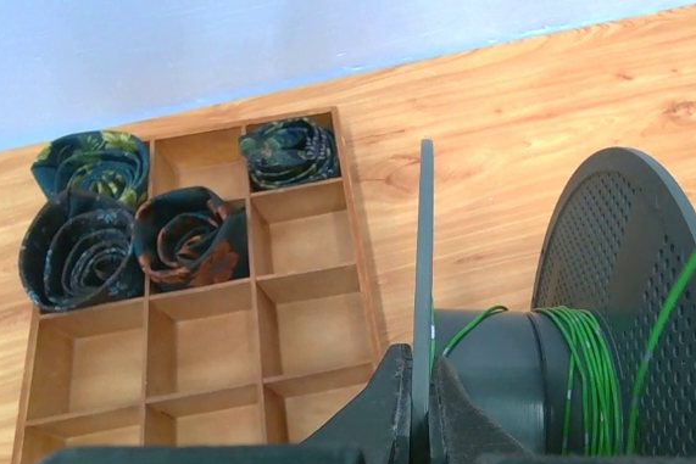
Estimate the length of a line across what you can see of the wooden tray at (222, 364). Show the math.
Actual span: about 26.1 cm
Opposite edges: (30, 332), (365, 262)
Apparent span = sqrt((365 - 30)^2 + (332 - 262)^2) = 342 px
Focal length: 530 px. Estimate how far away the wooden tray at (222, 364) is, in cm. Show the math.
Depth = focal length * actual span / apparent span = 530 * 26.1 / 342 = 40.4 cm
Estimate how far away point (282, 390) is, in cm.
39.9
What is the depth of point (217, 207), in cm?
42.3
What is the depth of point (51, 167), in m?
0.45
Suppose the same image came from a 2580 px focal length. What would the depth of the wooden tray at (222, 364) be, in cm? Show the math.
Depth = focal length * actual span / apparent span = 2580 * 26.1 / 342 = 196.9 cm
